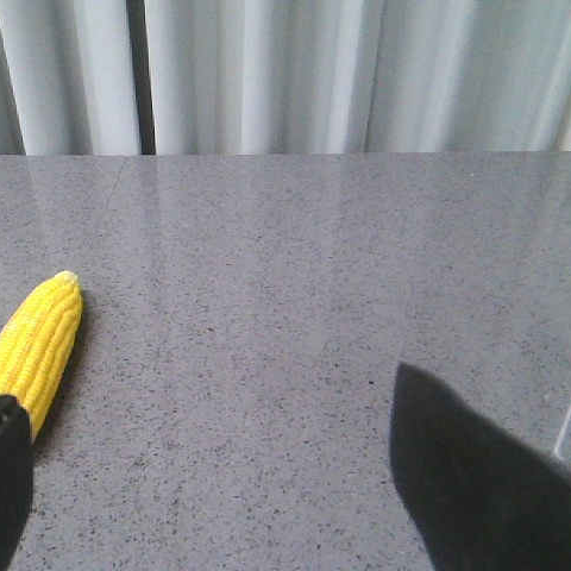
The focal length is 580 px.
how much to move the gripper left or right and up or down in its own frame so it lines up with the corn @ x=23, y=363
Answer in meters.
0.117 m to the left and 0.110 m down

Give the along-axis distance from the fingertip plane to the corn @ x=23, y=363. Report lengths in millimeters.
about 223 mm

